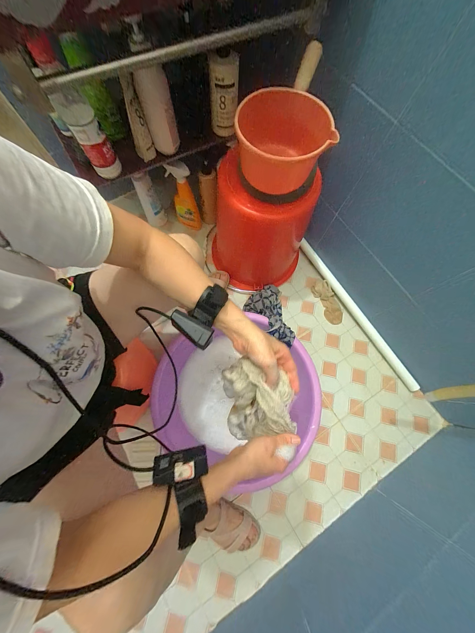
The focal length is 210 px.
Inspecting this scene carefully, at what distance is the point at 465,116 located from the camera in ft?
1.36

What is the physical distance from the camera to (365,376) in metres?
0.77

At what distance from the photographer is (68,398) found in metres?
0.27

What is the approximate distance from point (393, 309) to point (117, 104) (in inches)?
38.39

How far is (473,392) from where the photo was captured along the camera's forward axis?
0.39 meters

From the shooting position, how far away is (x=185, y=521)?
0.888ft

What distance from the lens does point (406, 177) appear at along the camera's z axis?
0.55m

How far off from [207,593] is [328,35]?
1.33m

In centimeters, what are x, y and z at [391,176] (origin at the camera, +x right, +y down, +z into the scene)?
(40.9, -37.2, 57.2)

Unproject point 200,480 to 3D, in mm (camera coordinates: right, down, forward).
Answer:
(-51, 225, 295)

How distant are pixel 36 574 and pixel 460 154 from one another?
90.6 cm

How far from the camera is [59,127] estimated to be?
450mm

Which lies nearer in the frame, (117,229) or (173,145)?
(117,229)

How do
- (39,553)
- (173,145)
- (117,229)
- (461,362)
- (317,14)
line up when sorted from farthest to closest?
(461,362), (173,145), (317,14), (117,229), (39,553)

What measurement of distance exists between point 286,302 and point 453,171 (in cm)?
55.0

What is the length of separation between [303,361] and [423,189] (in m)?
0.54

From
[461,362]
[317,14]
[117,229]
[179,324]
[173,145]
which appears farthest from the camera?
[461,362]

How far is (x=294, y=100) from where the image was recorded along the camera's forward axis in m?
0.45

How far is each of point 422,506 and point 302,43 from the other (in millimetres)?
1106

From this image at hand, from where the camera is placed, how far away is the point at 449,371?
0.68 meters

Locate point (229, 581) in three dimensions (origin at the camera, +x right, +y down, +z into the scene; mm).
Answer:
(-23, 735, 595)

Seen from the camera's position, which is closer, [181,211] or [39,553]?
[39,553]

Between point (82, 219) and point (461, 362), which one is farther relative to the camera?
point (461, 362)
